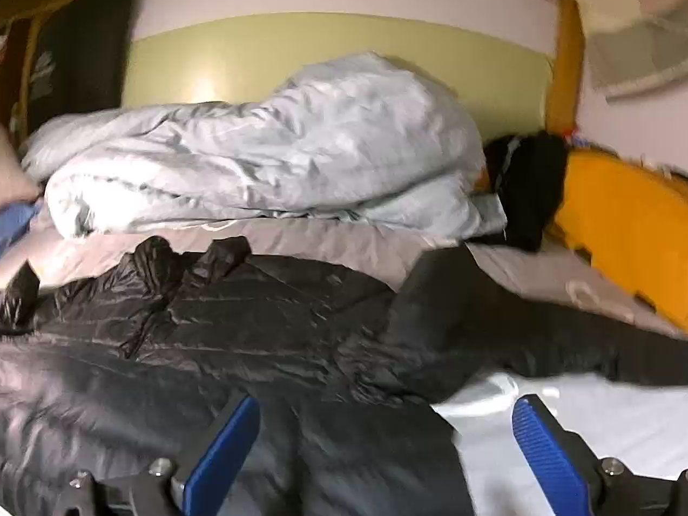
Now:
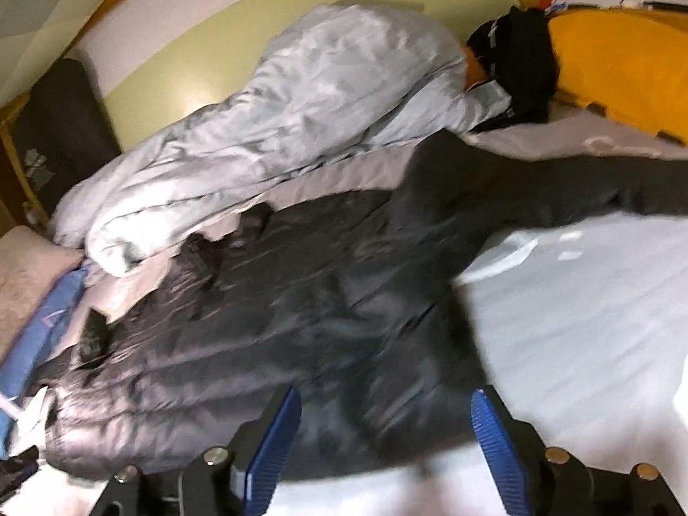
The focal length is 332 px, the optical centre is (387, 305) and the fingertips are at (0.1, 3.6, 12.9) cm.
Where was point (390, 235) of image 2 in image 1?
[387, 346]
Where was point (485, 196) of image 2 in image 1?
[484, 330]
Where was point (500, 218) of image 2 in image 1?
[497, 361]
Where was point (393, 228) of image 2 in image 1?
[392, 339]
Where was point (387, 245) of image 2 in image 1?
[381, 356]
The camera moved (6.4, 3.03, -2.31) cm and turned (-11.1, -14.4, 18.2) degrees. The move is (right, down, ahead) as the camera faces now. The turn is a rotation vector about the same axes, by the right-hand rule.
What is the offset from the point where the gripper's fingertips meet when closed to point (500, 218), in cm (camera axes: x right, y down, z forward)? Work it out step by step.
Match in image 1: (497, 361)
Lens distortion: small
Corrected for the turn = (497, 361) rotated by (11.1, 14.4, -18.2) degrees = (602, 244)
Shift in x = 602 - 500 = 102 px
Pixels from centre = 602 - 387 = 215 px
Depth = (focal length * move right - pixels from centre * move ahead) / shift = (332 * 6.4 - 215 * (-2.31)) / 102 = (2124.8 - (-496.65)) / 102 = 2621.45 / 102 = 25.7 cm
Right of the camera ~ 9.4 cm
Down from the camera ~ -7.2 cm
From the fingertips = (right, down, depth) - fingertips = (9.4, -7.2, 25.7) - (0.1, 3.6, 12.9) = (9.3, -10.8, 12.8) cm
If I closed now, would that point be between the fingertips? no
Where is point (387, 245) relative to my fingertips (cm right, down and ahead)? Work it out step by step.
Match in image 1: (381, 356)
Lens distortion: small
Corrected for the turn = (381, 356) rotated by (11.1, 14.4, -18.2) degrees = (471, 278)
Shift in x = 471 - 387 = 84 px
Pixels from centre = 471 - 387 = 84 px
Depth = (focal length * move right - pixels from centre * move ahead) / shift = (332 * 6.4 - 84 * (-2.31)) / 84 = (2124.8 - (-194.04)) / 84 = 2318.84 / 84 = 27.6 cm
Right of the camera = (x - centre x) * depth / focal length = (387 - 387) * 27.6 / 332 = 0.0 cm
Down from the camera = (y - centre y) * depth / focal length = (245 - 305) * 27.6 / 332 = -5.0 cm
From the fingertips = (right, down, depth) - fingertips = (0.0, -5.0, 27.6) - (0.1, 3.6, 12.9) = (-0.1, -8.6, 14.7) cm
If I closed now, would that point be between the fingertips? no
